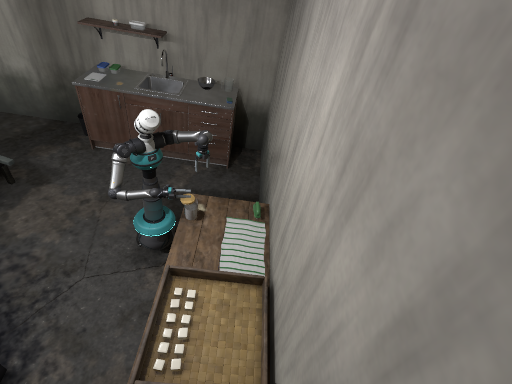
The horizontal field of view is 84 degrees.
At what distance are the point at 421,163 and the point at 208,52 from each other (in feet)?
11.529

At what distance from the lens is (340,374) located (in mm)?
700

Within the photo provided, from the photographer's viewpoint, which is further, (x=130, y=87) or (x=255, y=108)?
(x=255, y=108)

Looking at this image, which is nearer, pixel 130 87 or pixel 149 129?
pixel 149 129

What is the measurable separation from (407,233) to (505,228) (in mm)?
185

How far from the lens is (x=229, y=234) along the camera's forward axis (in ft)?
6.825

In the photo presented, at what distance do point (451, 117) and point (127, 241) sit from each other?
2.888 metres

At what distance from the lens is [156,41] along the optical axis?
3.371 m

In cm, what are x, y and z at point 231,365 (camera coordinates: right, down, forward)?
(-12.3, 87.2, 143.8)

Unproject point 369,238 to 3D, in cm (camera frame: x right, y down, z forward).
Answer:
(25.8, 10.6, 64.9)

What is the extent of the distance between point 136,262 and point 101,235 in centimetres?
49.5

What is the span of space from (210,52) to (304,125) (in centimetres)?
252.4

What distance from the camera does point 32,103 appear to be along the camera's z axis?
399.7 cm

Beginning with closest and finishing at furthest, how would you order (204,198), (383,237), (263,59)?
(383,237) → (204,198) → (263,59)

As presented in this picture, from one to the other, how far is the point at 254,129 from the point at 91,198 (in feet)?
7.450

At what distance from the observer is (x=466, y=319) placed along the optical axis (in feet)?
1.208

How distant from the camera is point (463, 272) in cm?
38.3

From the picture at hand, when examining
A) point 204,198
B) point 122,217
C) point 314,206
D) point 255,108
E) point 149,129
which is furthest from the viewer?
point 255,108

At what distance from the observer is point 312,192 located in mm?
1175

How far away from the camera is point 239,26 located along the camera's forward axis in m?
3.286

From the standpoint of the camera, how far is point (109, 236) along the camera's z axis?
2.810 metres

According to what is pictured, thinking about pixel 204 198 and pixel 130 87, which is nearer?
pixel 204 198

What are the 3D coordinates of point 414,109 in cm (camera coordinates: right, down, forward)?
(30.2, -15.7, 54.4)
